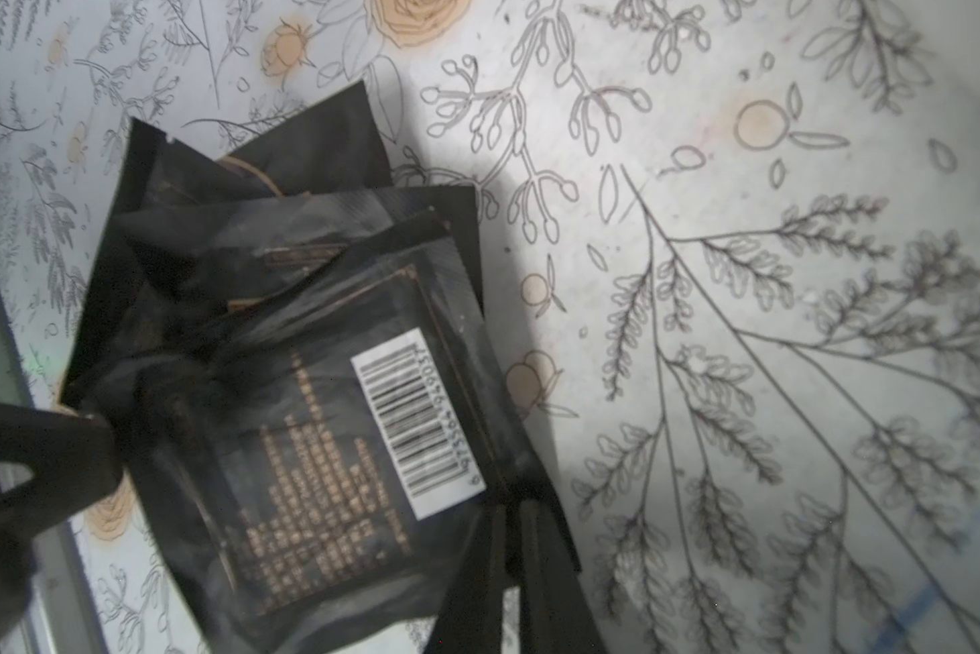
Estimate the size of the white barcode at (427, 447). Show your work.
Physical span ~ 3.5 cm
Edges: (384, 342), (452, 506)
Span in pixels = sqrt((452 - 384)**2 + (506 - 342)**2) = 178 px
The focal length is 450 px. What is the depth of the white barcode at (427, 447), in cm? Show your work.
Distance from the camera = focal length * physical span / span in pixels = 450 * 3.5 / 178 = 8.8 cm
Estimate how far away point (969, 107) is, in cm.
7.4
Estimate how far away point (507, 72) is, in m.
0.111
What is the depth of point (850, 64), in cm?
8.1
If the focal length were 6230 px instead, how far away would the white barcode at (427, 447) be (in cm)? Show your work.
Distance from the camera = focal length * physical span / span in pixels = 6230 * 3.5 / 178 = 122.5 cm
